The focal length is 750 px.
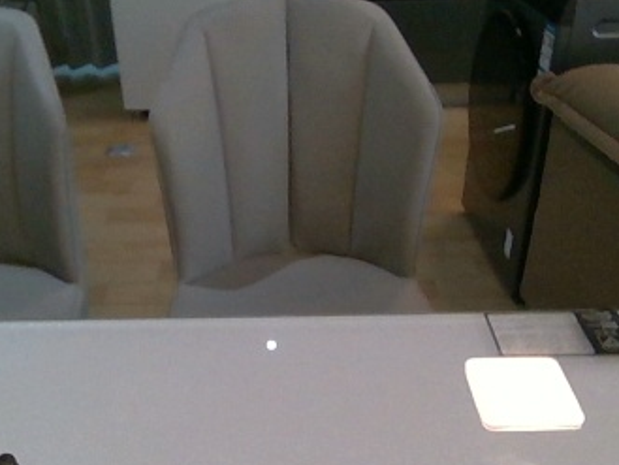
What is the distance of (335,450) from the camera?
59.7cm

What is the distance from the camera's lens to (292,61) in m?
1.192

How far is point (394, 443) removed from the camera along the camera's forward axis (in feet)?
1.996

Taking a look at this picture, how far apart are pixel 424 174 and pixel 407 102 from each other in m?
0.114

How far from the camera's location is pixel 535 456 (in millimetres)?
598

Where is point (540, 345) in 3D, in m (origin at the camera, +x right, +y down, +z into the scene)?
(0.226, 0.111, 0.736)

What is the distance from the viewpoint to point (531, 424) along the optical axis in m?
0.632

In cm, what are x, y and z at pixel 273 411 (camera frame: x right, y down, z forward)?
(-3.1, 15.6, 64.0)

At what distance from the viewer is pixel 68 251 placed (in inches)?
50.71

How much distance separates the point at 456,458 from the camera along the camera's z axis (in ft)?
1.951

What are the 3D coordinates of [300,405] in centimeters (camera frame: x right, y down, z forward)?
(-0.8, 15.2, 64.8)

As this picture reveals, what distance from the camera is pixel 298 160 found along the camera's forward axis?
4.101 feet

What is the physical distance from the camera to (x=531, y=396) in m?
0.665
